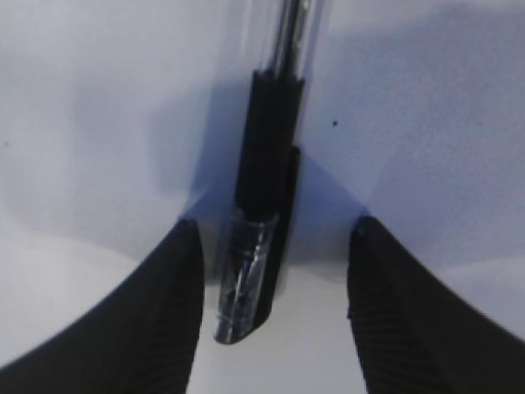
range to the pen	3.9 in.
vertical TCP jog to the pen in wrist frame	Up by 1.6 in.
